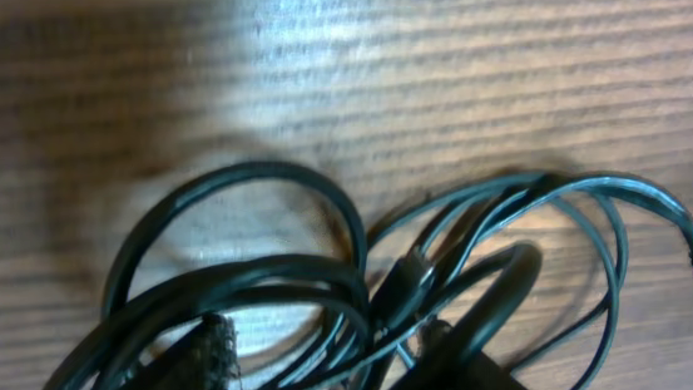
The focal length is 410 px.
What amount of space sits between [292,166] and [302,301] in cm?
4.2

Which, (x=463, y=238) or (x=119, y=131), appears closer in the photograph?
(x=119, y=131)

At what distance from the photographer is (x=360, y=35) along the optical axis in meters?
0.116

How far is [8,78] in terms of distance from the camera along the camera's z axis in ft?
0.303

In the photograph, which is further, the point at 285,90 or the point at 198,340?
the point at 285,90

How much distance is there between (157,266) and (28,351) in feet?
0.151

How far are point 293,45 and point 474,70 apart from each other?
0.060m

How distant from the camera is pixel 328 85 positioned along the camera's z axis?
119 millimetres

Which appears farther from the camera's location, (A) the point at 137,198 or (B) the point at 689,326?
(B) the point at 689,326

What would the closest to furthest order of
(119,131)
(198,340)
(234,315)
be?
(198,340)
(119,131)
(234,315)

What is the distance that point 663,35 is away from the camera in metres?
0.153

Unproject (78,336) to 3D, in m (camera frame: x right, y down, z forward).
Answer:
(-0.083, 0.044, 0.122)

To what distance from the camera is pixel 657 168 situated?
7.07 inches

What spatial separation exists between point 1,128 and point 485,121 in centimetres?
14.0

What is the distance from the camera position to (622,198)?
177 mm

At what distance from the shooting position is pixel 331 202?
132 mm

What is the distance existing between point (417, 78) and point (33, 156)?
0.109m

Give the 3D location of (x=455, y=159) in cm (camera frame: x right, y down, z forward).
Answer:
(3.8, -1.2, 14.3)

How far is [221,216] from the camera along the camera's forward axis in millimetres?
122

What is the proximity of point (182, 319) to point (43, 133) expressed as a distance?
0.195 feet

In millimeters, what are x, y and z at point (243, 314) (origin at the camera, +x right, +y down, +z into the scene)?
(-35, 41, 138)

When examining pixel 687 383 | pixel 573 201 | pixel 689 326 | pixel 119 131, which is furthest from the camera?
pixel 687 383

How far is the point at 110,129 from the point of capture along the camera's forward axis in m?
0.104
